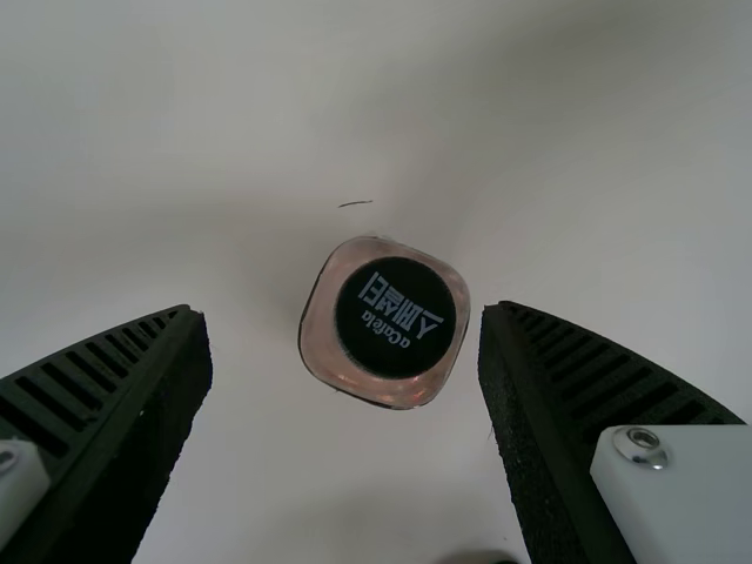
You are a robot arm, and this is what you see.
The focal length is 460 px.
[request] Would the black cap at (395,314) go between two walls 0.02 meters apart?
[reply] no
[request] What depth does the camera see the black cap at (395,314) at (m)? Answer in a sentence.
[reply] That's 0.149 meters.
